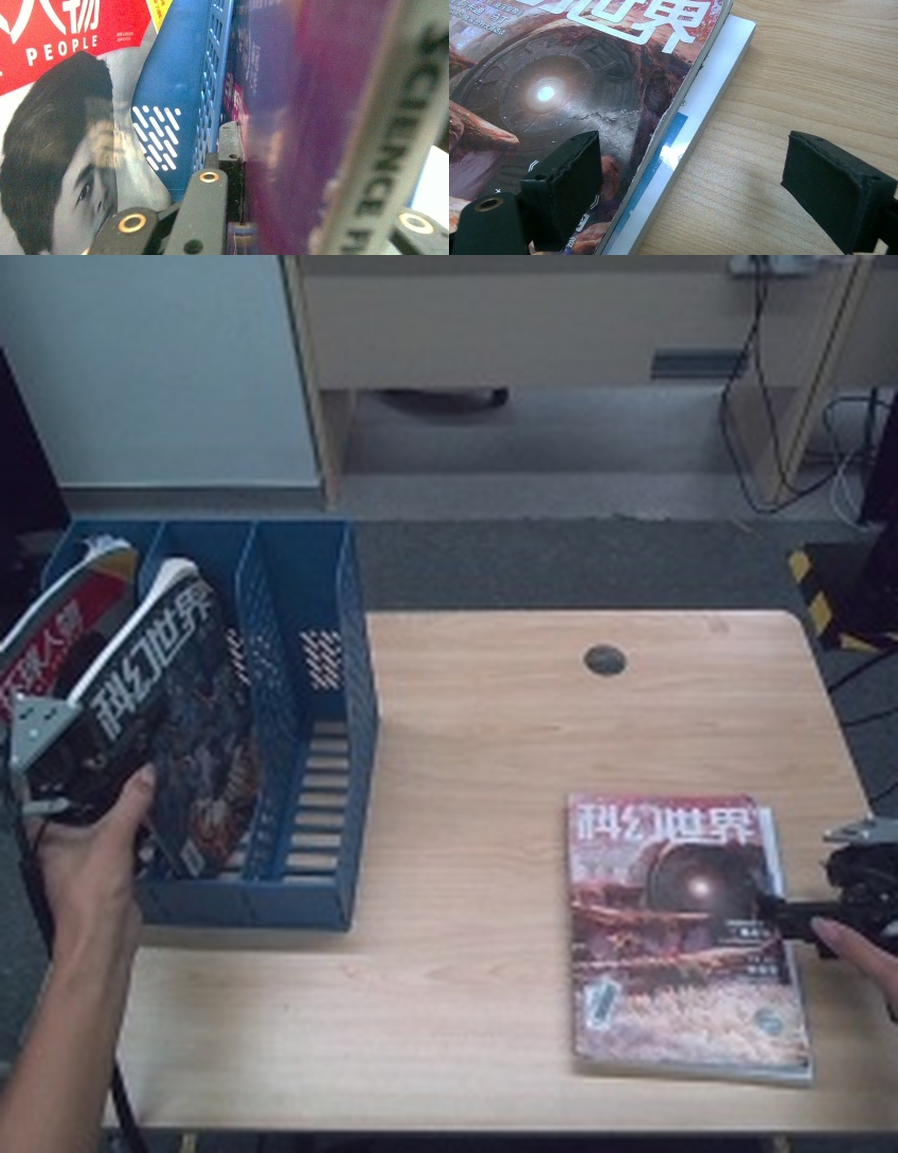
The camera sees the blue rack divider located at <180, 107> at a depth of 24 cm.
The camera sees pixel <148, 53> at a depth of 20 cm.
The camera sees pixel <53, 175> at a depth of 10 cm.
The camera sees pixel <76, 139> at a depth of 12 cm.
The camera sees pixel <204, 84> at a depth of 20 cm.
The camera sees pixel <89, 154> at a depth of 14 cm.
